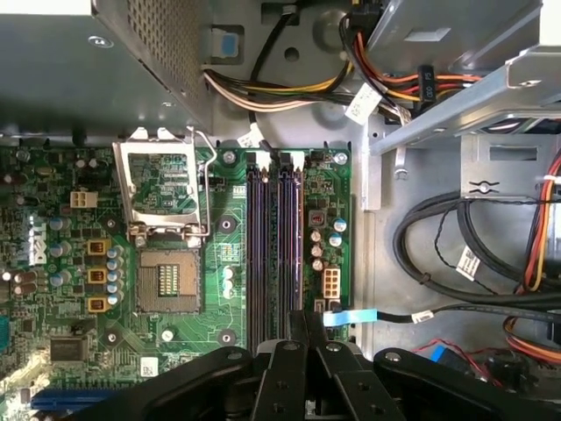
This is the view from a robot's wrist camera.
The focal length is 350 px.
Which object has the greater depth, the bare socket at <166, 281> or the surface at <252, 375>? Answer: The bare socket at <166, 281>, it's more distant.
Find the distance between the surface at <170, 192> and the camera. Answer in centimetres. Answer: Estimated at 22.4cm.
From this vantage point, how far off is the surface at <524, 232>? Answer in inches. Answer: Estimated at 9.6in.
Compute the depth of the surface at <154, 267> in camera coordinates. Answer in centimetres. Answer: 22.3cm from the camera.
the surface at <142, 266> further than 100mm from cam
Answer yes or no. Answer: yes
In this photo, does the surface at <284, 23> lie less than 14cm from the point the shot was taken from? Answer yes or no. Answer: no
